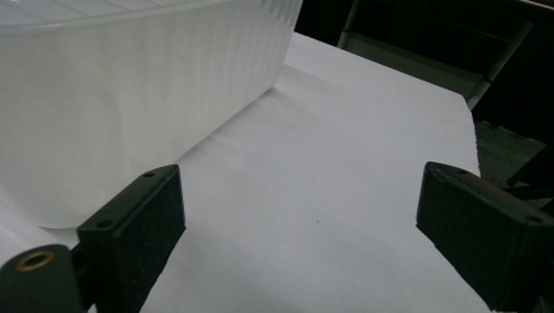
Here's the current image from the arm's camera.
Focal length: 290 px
Operator: Between the plastic tub seen at (131, 98) and the spot at (459, 18), which is at greater depth?
Robot: the spot at (459, 18)
Operator: What is the distance between the camera and the spot at (477, 34) in metres?
Robot: about 1.388 m
Operator: how about the spot at (297, 127), is it farther than 0.3 m from the camera
Write 1 for yes and 0 for no.
Robot: 0
Operator: What distance is the spot at (160, 88) from the camera at in metres?
Robot: about 0.128 m
Operator: Estimate depth: the spot at (118, 127). (in metres)
Robot: about 0.117 m
Operator: Please report the distance between the lens and the spot at (243, 193). (in metres)
Robot: about 0.173 m
Operator: Judge whether the spot at (184, 159) lies more than 0.35 m away from the camera. Write 1 for yes and 0 for no.
Robot: 0
